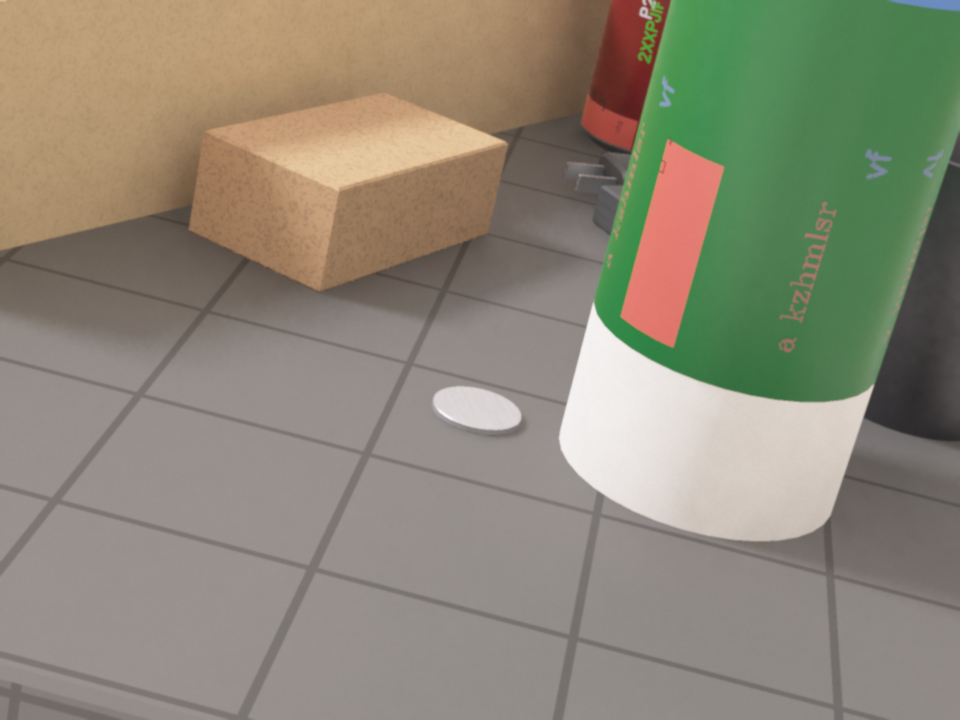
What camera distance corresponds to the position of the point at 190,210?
1.929 ft

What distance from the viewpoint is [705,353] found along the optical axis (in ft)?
1.456

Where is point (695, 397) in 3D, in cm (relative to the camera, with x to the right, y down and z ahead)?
(5.3, 0.9, 44.9)

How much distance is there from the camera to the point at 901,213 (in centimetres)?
43.4

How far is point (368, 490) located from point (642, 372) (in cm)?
7.4

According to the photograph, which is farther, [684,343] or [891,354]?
[891,354]

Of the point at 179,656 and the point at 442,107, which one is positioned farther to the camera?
the point at 442,107

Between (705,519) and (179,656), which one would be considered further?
(705,519)

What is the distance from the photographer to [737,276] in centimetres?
43.5

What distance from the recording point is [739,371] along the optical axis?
0.443 m

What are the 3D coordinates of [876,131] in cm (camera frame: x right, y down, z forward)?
(9.1, -5.2, 41.9)

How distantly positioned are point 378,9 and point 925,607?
296 mm

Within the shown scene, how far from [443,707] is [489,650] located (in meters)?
0.026

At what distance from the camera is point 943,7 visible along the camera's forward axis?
41.0 centimetres

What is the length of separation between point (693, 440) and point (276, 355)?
12.2 cm

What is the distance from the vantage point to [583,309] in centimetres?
58.3

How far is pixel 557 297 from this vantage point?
58.7 centimetres

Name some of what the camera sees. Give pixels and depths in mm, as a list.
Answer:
- box (345, 188): 538 mm
